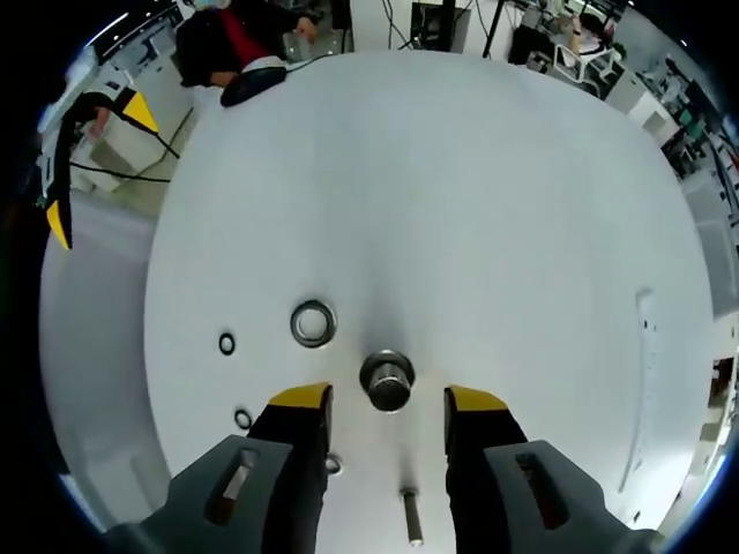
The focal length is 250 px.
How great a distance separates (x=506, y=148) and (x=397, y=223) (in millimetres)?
159

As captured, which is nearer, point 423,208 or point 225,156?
point 423,208

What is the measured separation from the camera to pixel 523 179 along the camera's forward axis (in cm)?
19.9

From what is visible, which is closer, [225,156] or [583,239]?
[583,239]

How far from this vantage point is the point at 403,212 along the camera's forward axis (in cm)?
19.2

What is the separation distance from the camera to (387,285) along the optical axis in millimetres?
179

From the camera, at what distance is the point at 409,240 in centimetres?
18.6

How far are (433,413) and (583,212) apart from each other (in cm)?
25.6

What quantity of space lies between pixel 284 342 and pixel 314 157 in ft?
0.558

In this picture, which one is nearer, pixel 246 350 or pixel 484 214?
pixel 246 350

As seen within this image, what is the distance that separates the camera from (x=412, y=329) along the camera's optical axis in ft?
0.560

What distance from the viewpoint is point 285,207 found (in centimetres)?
19.7

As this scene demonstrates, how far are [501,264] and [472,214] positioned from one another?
0.049 metres

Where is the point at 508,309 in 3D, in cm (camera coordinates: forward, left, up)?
(17.1, -10.2, -2.1)

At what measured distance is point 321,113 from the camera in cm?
22.6

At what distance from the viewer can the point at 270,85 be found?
9.68 inches

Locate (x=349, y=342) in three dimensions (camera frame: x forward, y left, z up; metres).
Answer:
(0.170, 0.020, -0.042)
